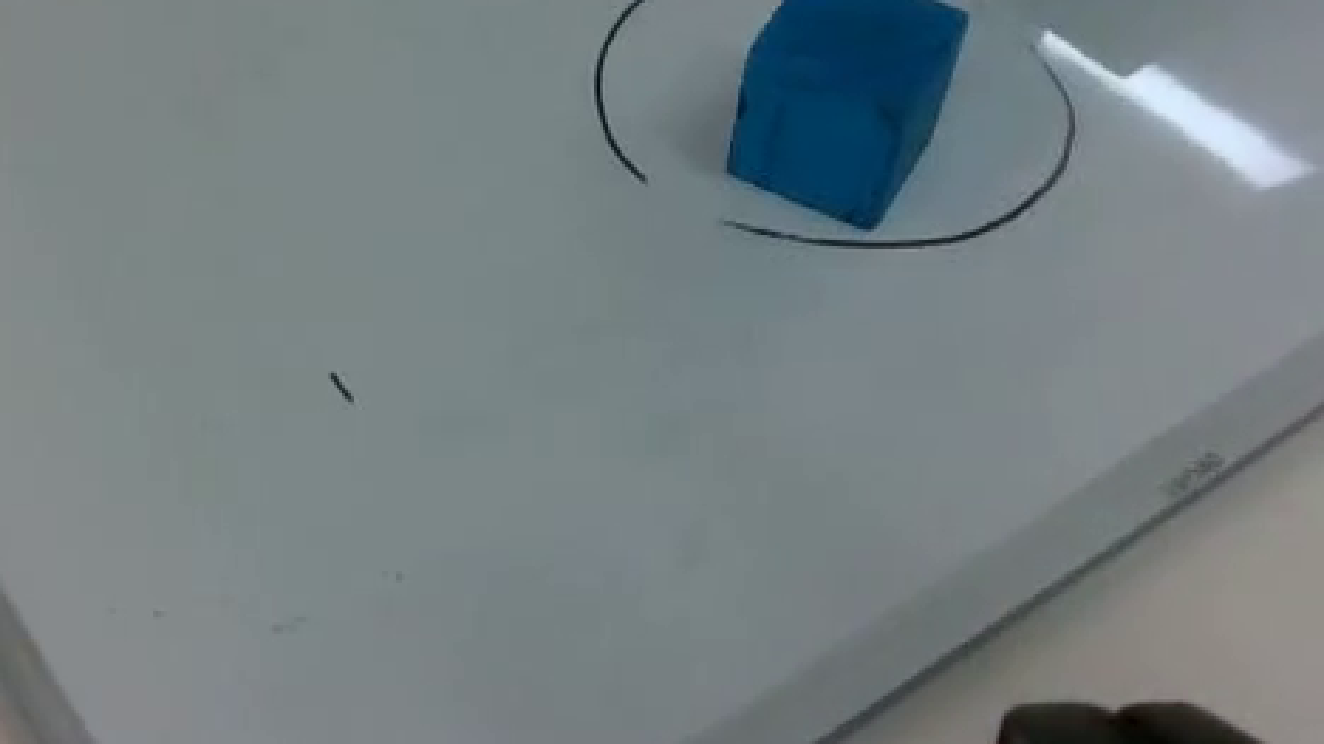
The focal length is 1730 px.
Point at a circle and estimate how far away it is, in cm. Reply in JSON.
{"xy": [674, 52], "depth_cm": 57.2}
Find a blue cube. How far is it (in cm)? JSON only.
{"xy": [850, 69], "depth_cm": 48.9}
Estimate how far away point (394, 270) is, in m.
0.511
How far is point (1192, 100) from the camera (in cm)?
55.6
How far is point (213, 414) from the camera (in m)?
0.479
